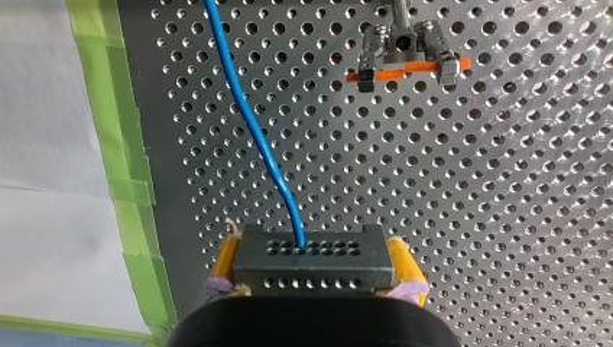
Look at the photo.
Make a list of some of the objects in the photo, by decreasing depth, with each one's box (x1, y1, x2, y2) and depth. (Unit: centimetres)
green tape: [0, 315, 156, 346]; 56.3 cm
white paper sheet: [0, 0, 149, 333]; 47.3 cm
green tape: [67, 0, 176, 343]; 32.7 cm

